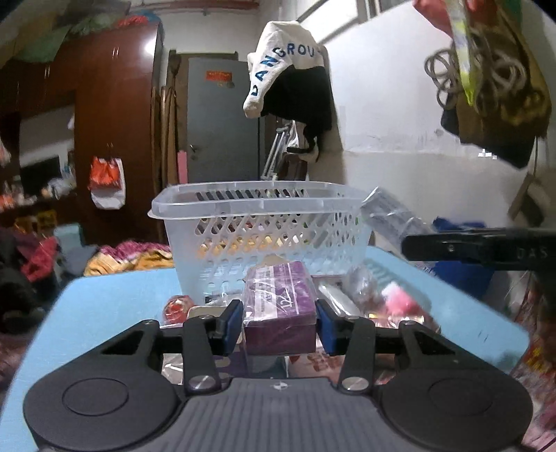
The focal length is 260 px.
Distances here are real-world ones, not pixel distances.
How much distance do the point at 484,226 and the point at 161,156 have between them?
2.597 meters

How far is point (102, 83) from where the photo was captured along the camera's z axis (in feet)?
5.226

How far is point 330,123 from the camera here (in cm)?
128.5

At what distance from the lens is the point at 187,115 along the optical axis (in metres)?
2.279

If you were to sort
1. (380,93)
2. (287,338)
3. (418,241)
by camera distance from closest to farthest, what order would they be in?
(287,338), (418,241), (380,93)

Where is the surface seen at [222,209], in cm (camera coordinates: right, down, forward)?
(-5.4, -3.6, 24.4)

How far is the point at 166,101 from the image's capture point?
2198mm

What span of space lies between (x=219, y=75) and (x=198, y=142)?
0.770 meters

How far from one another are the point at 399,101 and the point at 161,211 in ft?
3.257

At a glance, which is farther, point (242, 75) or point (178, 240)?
point (242, 75)

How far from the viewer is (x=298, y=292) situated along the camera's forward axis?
0.144 m

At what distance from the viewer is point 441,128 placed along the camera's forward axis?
679 millimetres

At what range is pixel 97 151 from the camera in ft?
5.931

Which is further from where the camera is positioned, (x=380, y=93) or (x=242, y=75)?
(x=242, y=75)

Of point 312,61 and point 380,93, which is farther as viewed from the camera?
point 312,61

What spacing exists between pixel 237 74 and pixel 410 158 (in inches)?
89.67

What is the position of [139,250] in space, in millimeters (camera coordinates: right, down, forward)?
(-655, 16, 1106)

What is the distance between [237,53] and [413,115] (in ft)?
8.331

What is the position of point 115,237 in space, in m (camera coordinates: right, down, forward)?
(-1.519, -0.089, 2.089)

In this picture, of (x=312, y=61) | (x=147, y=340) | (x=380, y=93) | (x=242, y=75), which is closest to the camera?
(x=147, y=340)

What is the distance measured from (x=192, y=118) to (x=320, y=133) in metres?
1.582

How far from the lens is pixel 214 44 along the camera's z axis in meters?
2.238

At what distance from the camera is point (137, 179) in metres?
2.030
